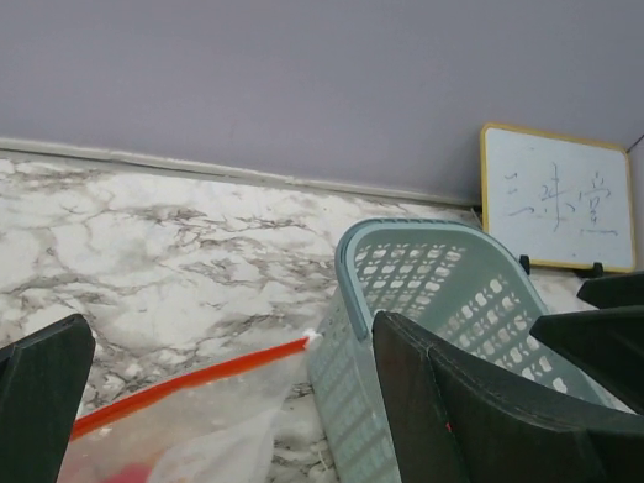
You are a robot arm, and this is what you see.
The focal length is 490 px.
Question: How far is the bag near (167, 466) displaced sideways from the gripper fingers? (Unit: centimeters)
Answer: Left 6.9 centimeters.

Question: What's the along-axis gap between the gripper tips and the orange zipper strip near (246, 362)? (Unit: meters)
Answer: Around 0.168 meters.

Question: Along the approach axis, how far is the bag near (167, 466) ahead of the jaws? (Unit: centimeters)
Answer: Around 5.3 centimeters.

